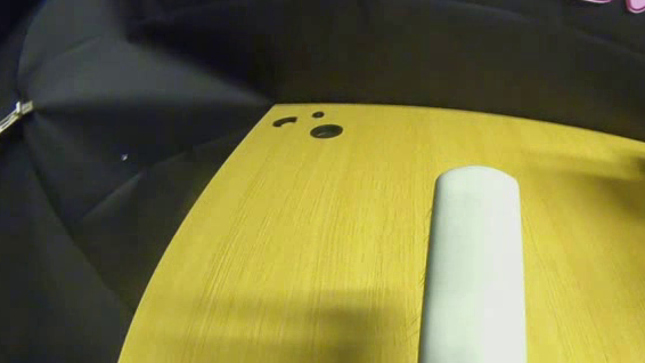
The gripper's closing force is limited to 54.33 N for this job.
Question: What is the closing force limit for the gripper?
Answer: 54.33 N

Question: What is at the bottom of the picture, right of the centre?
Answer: A long, pale object with a rounded end

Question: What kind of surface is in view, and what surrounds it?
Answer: It is a yellowish wood-grain tabletop with dark, black material around it.

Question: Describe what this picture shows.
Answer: A long, pale, round-ended object extends over a yellowish wood-grain surface with a few small dark shapes near its far corner, against a black backdrop.

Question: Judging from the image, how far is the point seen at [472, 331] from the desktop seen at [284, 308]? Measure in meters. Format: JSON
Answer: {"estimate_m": 0.261}

